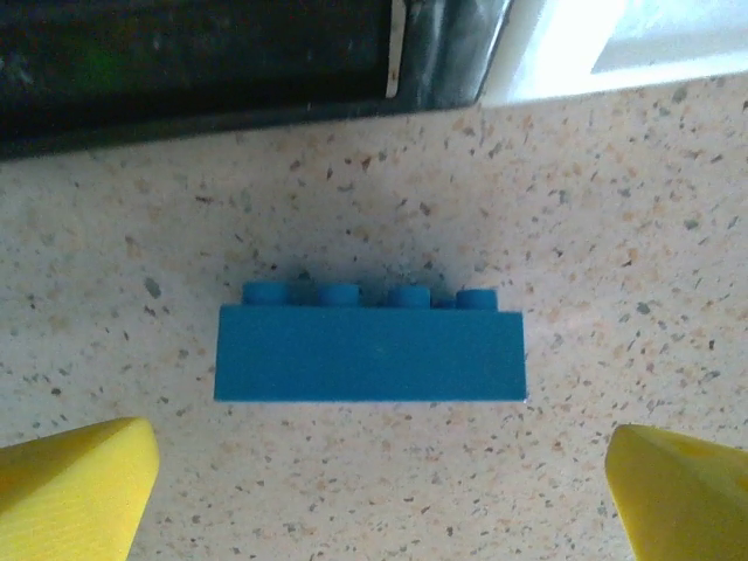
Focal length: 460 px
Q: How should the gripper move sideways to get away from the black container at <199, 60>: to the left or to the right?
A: Right
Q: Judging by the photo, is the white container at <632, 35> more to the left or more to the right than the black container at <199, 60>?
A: Right
